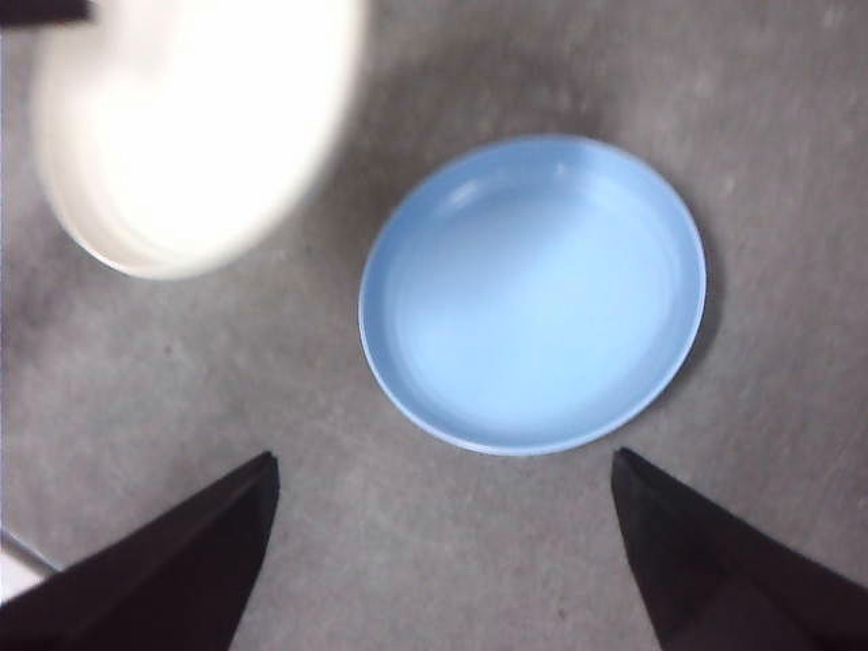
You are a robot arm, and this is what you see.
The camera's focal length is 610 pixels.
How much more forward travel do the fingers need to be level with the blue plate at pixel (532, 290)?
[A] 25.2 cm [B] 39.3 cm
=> A
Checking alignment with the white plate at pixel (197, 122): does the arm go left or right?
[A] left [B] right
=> A
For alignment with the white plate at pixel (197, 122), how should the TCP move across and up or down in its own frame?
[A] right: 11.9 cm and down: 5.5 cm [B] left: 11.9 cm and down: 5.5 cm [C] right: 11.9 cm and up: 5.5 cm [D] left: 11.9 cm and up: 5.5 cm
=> D
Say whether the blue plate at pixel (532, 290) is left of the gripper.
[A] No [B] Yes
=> A
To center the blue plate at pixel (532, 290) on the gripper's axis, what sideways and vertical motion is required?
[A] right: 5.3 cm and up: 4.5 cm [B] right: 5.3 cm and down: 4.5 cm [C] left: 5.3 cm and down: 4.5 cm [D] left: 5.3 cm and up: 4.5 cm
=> B
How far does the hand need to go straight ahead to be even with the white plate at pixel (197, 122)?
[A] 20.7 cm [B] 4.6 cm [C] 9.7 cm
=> A
